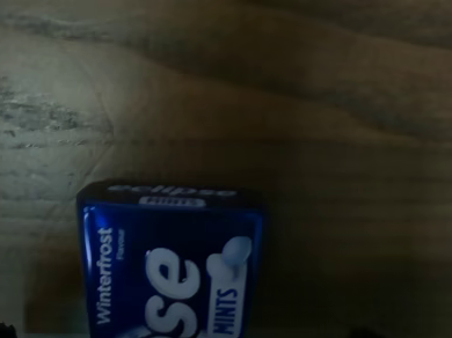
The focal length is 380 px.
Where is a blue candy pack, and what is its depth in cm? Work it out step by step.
Position in the image: (170, 236)
Opposite edges: (87, 299), (250, 299)
Size in the image = 250 - 87 = 163 px
Actual size ~ 3.4 cm
Depth = focal length * actual size / size in the image = 380 * 3.4 / 163 = 7.9 cm
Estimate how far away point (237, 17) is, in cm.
8.3
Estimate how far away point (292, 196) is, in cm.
9.3
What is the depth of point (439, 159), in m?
0.091
